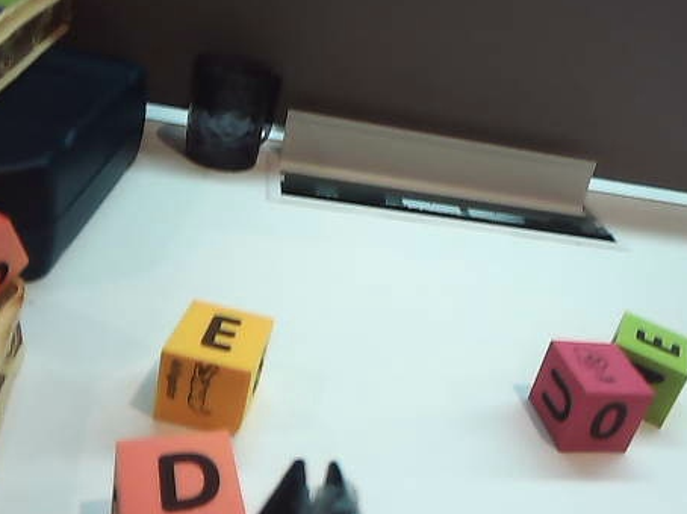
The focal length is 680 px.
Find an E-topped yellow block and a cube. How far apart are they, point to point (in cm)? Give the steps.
E-topped yellow block: at (211, 362), depth ≈ 37.0 cm
Cube: at (590, 399), depth ≈ 42.7 cm
Difference in the image plane ≈ 22.4 cm
Depth difference = 42.7 − 37.0 = 5.7 cm
Total distance = √(difference in the image plane² + depth difference²) = √(22.4² + 5.7²) = 23.1 cm
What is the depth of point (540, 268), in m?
0.664
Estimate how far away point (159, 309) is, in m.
0.478
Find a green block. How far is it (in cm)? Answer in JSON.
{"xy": [655, 348], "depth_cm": 48.8}
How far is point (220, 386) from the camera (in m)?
0.376
